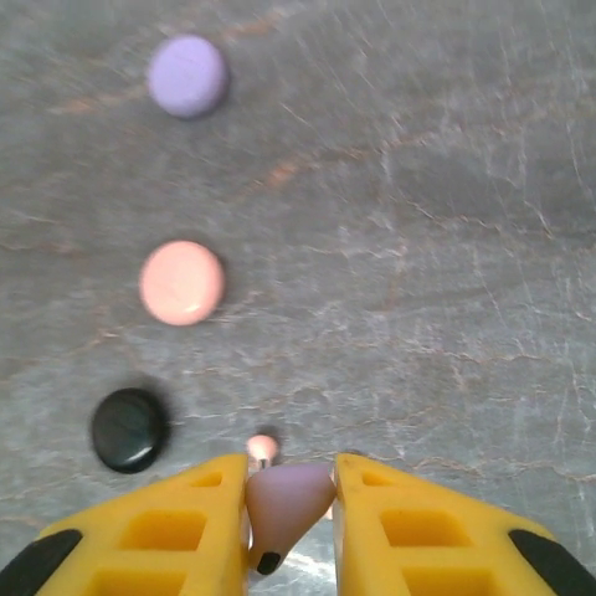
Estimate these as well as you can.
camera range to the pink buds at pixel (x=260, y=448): 10 inches
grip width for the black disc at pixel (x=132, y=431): 2 inches
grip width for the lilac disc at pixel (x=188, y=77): 2 inches
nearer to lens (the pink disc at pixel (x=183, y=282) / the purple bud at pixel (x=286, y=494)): The purple bud
